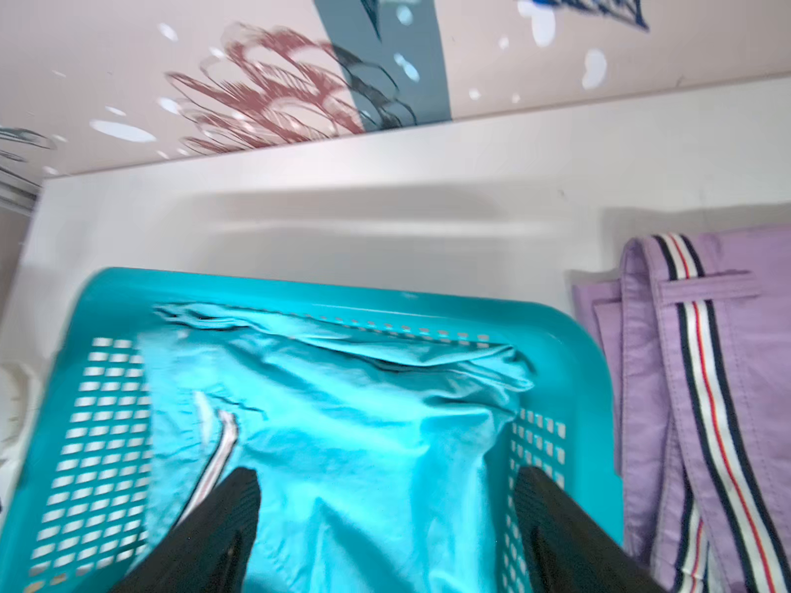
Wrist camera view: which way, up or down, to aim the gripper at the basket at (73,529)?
down

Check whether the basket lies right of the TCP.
no

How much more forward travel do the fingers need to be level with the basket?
0.077 metres

